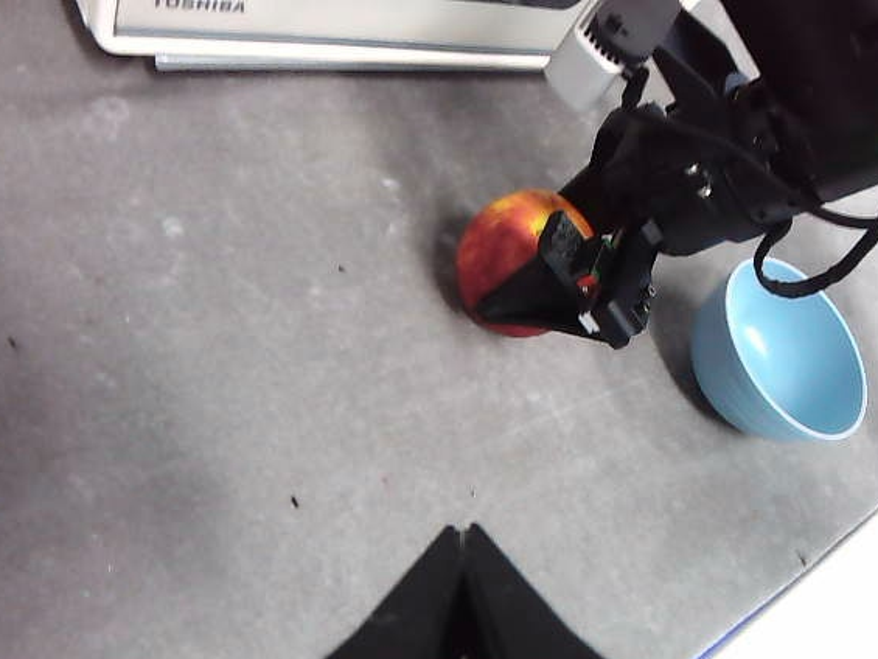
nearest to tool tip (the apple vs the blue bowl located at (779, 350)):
The apple.
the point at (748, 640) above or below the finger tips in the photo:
Below.
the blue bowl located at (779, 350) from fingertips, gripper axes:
Right by 21.9 cm, then down by 8.7 cm, then forward by 36.4 cm.
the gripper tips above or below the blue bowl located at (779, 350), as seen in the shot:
Below.
